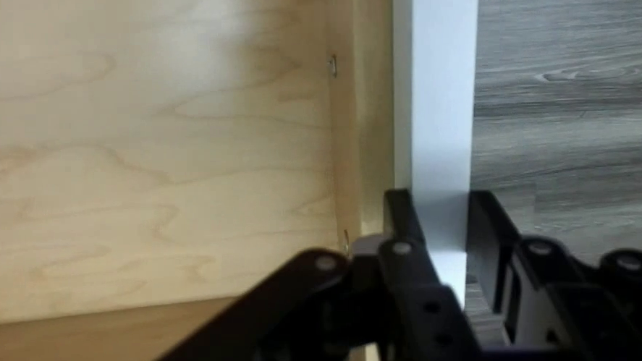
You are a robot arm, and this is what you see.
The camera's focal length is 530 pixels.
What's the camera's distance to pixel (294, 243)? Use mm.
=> 263mm.
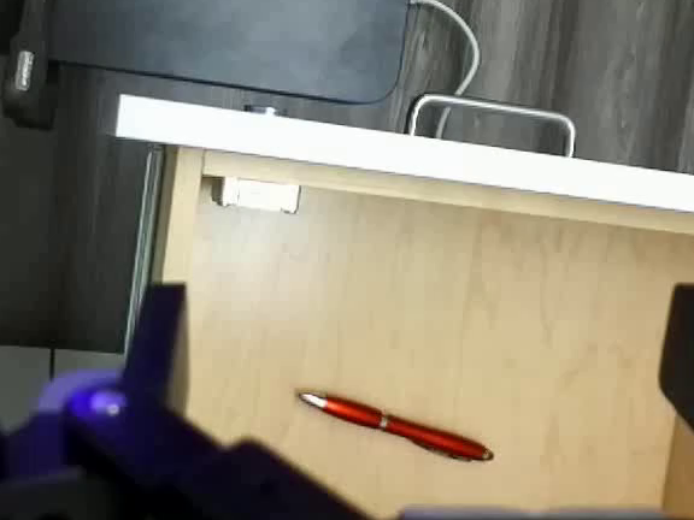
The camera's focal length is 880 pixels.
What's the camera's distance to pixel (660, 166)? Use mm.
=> 1391mm.
